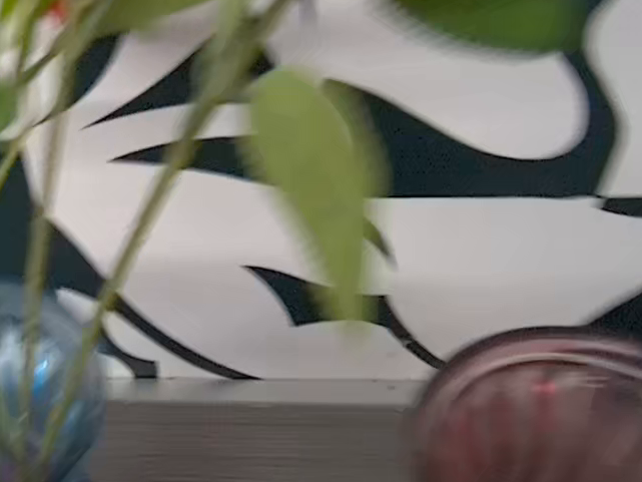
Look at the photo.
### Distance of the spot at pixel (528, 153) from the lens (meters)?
Depth: 0.430 meters.

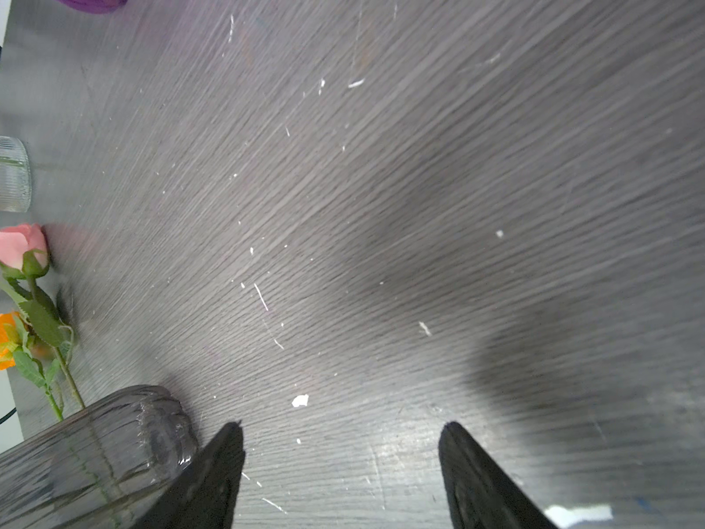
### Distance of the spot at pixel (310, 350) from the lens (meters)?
Depth: 0.151 meters.

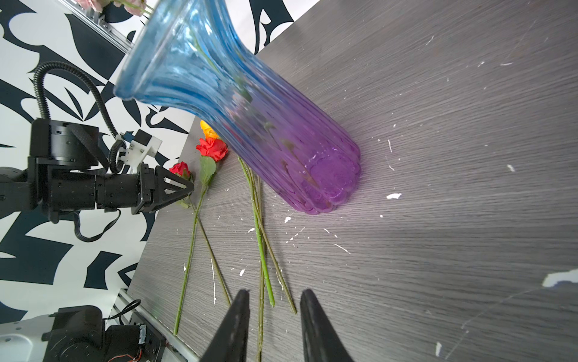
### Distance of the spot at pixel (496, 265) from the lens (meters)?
Depth: 0.141 meters.

